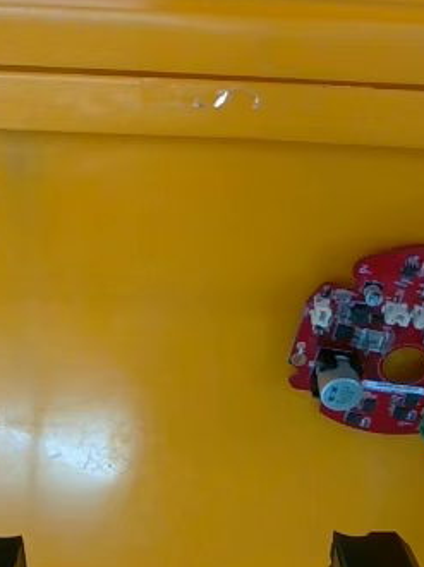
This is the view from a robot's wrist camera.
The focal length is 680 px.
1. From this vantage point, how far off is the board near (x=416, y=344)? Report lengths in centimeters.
It's roughly 26.5 centimeters from the lens.
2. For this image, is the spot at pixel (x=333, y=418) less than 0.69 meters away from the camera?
Yes
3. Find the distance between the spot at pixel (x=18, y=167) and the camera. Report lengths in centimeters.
About 23.9 centimeters from the camera.
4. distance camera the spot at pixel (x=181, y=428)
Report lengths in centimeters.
28.8 centimeters, roughly.
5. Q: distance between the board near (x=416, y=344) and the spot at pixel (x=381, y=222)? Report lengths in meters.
About 0.050 meters, straight-line.
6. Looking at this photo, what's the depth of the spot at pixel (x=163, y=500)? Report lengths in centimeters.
Maybe 30.3 centimeters.
